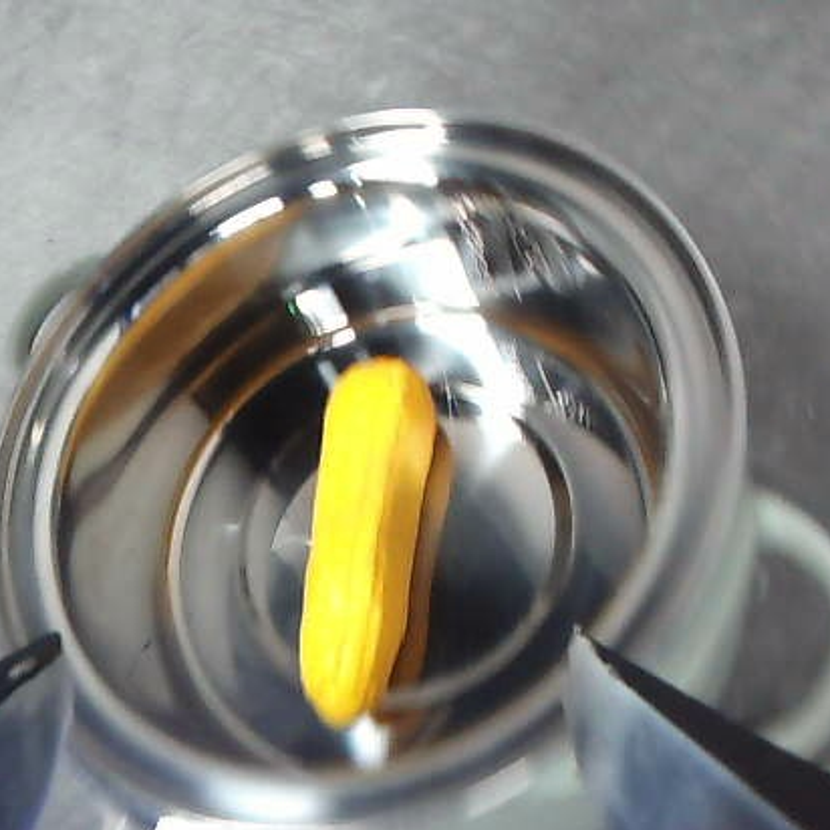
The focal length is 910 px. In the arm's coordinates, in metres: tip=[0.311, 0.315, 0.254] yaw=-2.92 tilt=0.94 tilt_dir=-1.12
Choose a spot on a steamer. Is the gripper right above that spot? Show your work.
Steamer: at (363, 504)
Spot straight below the gripper: (437, 800)
Offset right in the image ≈ -0.027 m
Offset up in the image ≈ 0.109 m
Image right, in the arm's axes = (cos(yaw), sin(yaw)) = (cos(-2.92), sin(-2.92)) = (-0.976, -0.220)
Image up, in the arm's axes = (-sin(yaw), cos(yaw)) = (0.220, -0.976)
Move = offset right × image right + offset up × image up = -0.027 × (-0.976, -0.220) + 0.109 × (0.220, -0.976) = (0.050, -0.100) m
Goal = tip + move = (0.311, 0.315) + (0.050, -0.100) = (0.361, 0.215) m
Distance to move = √(0.050² + (-0.100)²) = 0.112 m
Lined up (within 0.02 m)? 0.112 ≥ 0.02, so no
